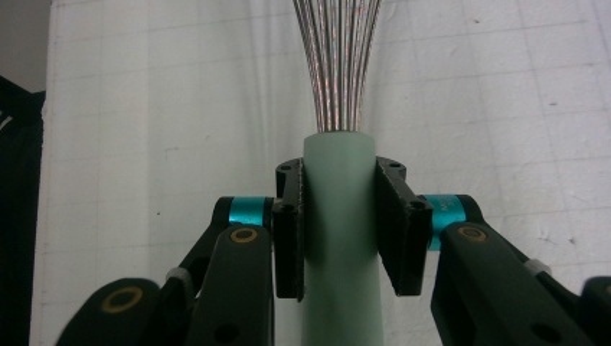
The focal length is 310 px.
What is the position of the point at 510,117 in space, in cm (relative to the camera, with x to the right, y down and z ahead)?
(8.3, -2.2, 12.6)

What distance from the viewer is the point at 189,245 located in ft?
0.414

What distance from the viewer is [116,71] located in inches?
5.57

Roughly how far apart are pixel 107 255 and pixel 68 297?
2.2 centimetres

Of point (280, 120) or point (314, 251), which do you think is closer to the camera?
point (314, 251)

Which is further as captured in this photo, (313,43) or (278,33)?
(278,33)

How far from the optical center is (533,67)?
0.422 ft

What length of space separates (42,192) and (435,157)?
167mm

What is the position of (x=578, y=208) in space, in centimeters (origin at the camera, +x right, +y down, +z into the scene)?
(10.4, 1.4, 11.8)

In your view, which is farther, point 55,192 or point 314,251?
point 55,192

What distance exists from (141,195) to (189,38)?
0.240 feet

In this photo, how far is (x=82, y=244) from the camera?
0.424ft

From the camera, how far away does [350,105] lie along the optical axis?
0.091 metres

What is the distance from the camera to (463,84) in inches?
5.09

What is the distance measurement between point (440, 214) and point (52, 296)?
15.1cm

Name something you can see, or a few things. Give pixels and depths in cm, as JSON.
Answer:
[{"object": "pale green handle", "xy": [339, 216], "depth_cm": 7.7}]

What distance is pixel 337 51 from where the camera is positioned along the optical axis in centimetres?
9.3

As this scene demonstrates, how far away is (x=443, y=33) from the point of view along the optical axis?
134 mm
